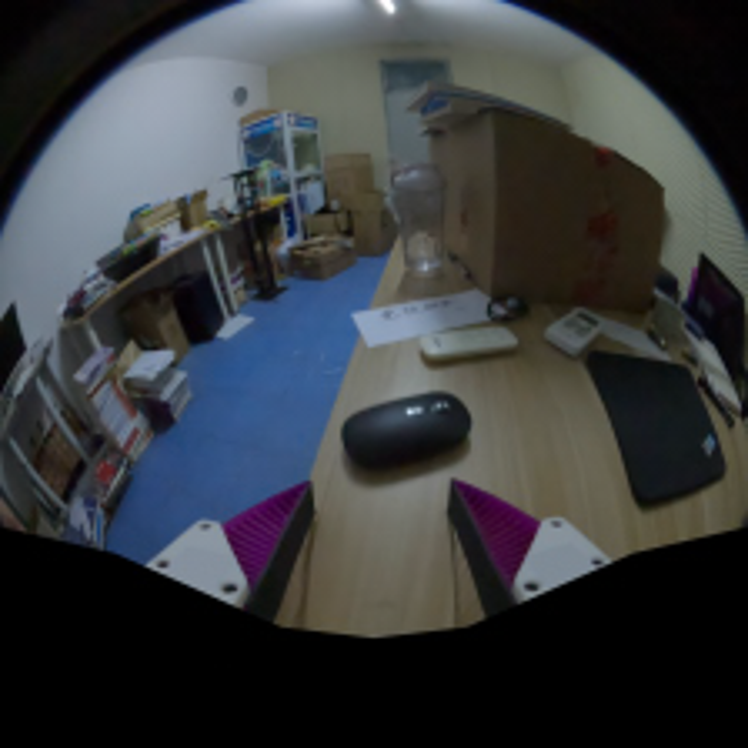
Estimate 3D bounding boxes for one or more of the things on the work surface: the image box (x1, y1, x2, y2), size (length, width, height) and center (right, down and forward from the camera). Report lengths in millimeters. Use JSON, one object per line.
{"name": "black computer mouse", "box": [341, 391, 471, 468], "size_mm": [97, 42, 30], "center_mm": [26, 46, 223]}

